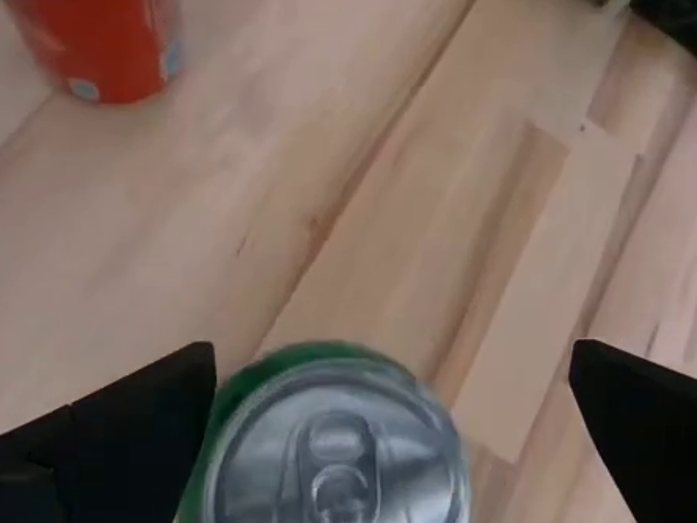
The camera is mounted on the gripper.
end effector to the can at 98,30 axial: 0.104 m.
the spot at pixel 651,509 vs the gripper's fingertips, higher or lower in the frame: Lower.
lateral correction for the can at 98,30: Left.
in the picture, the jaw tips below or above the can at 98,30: Below.
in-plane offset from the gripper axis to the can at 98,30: 0.102 m to the left, 0.073 m up.
